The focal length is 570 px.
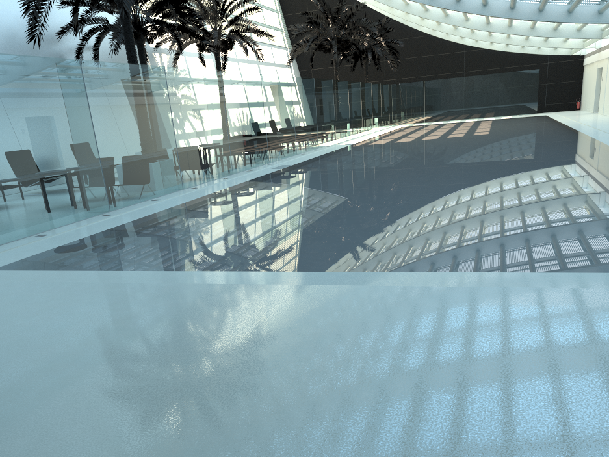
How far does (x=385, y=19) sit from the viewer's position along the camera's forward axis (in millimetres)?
37879

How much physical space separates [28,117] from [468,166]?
30.3ft

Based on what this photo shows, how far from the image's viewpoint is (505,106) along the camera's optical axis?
38784 millimetres

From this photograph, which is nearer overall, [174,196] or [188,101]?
[174,196]

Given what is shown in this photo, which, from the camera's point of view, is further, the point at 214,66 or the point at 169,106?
the point at 214,66

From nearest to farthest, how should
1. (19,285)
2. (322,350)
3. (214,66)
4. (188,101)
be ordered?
1. (322,350)
2. (19,285)
3. (188,101)
4. (214,66)

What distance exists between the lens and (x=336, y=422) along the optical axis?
2.71 metres

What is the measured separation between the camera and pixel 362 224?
7.89 meters

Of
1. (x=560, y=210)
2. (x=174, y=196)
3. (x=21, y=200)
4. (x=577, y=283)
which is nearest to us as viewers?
(x=577, y=283)

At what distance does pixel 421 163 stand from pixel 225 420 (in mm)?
13062

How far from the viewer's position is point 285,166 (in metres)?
17.7

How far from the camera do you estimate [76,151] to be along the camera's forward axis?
10213 millimetres

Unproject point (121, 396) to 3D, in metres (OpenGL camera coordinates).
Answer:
(-1.07, -0.97, -3.20)

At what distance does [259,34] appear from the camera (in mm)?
26289

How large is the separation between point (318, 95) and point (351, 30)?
8.87m

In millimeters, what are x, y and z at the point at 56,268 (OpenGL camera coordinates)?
(-3001, -485, -6827)

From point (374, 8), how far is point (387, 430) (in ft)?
136

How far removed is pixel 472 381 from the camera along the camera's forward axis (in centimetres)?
304

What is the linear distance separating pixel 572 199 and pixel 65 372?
7.32m

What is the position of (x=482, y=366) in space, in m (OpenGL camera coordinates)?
(1.03, -0.79, -3.21)

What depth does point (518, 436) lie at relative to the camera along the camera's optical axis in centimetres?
248

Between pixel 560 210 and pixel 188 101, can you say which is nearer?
pixel 560 210

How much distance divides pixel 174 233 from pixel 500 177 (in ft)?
21.1
